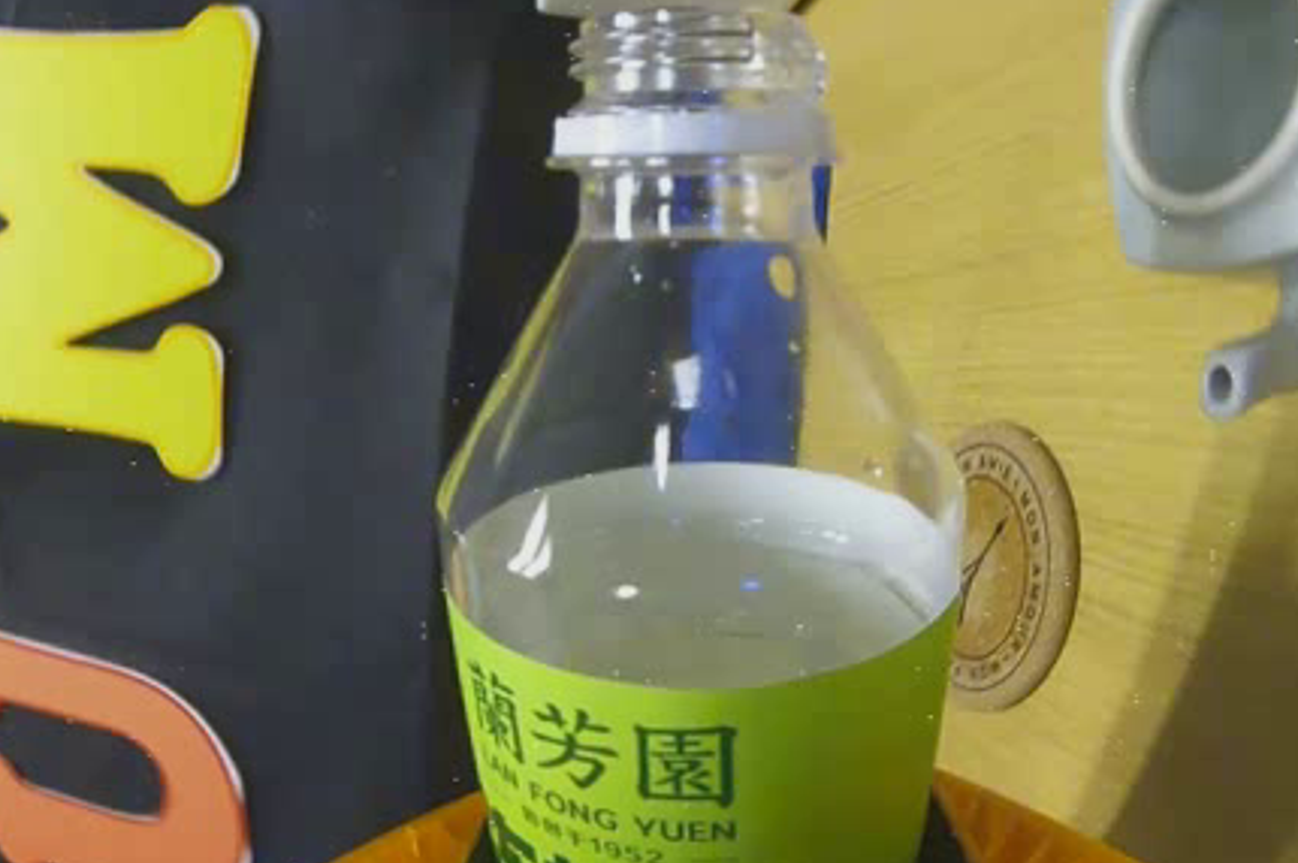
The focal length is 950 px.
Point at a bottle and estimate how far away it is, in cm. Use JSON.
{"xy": [698, 499], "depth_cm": 8.7}
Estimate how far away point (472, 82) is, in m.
0.555
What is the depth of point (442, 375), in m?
0.570
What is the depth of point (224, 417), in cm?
55.6
